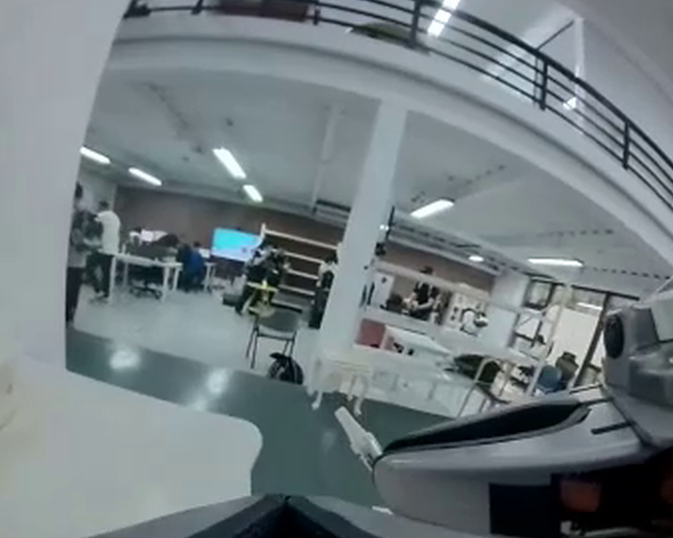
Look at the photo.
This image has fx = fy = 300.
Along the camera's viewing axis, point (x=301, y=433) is 1.679 m out.
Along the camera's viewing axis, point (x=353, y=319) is 2.347 m out.
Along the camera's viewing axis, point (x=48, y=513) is 0.122 m out.
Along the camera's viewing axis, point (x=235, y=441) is 0.324 m out.
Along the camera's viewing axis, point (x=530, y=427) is 0.121 m out.
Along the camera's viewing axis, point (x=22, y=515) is 0.106 m out.
